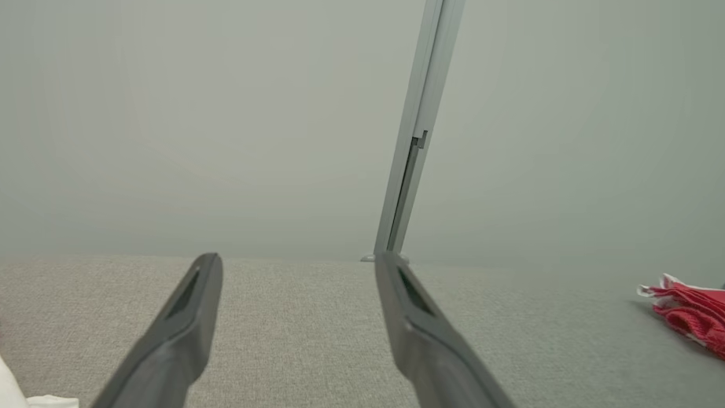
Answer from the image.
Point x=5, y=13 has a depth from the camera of 49.5cm.
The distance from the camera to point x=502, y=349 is 34.9cm.
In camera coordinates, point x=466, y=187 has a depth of 82.5cm.
